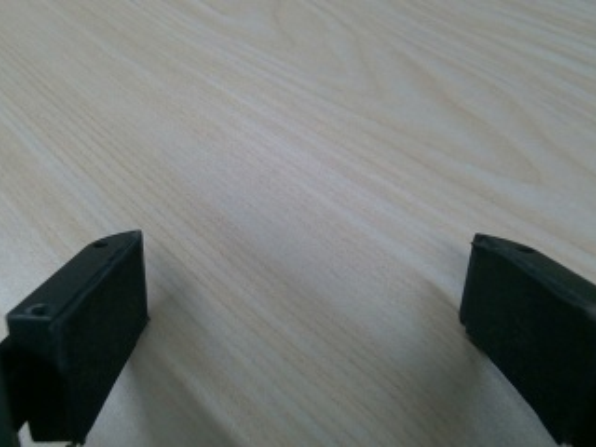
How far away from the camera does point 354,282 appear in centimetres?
10.8

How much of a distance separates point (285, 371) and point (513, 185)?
3.44 inches

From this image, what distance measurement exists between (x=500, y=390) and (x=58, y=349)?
0.306ft

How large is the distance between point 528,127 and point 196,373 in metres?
0.128

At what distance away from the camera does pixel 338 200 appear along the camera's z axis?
0.120 meters

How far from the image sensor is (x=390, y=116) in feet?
0.451

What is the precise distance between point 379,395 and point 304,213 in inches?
2.00

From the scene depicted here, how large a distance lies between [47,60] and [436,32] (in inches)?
5.81

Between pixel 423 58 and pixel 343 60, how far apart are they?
0.097ft

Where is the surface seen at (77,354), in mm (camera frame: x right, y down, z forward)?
(-34, 20, 59)

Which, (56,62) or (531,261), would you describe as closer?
(531,261)

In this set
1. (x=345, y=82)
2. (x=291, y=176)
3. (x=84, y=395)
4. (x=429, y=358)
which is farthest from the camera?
(x=345, y=82)

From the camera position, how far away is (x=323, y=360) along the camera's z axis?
0.319 feet

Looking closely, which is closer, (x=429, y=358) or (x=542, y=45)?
(x=429, y=358)

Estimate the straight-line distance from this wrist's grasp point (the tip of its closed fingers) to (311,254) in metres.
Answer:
0.005

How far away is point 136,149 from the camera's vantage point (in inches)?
4.87

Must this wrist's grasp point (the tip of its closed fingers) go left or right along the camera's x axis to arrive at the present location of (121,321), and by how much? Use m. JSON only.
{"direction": "left", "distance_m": 0.032}

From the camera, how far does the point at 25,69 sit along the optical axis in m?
0.138

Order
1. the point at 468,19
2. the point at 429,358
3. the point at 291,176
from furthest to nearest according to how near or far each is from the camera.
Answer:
the point at 468,19 → the point at 291,176 → the point at 429,358

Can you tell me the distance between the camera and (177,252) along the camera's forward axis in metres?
0.108

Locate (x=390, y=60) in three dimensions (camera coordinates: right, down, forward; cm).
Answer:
(3.3, -6.0, 15.2)

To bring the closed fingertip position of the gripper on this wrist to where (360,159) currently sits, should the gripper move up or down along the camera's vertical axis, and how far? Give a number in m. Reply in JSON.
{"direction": "up", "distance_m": 0.026}

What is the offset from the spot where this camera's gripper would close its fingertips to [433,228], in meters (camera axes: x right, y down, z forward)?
(0.039, -0.005, 0.005)

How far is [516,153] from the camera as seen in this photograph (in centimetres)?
13.3

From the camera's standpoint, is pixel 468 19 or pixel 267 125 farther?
pixel 468 19

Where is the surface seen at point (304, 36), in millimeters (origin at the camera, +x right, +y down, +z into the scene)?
(2, -72, 156)

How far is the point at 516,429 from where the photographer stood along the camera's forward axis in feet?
0.306
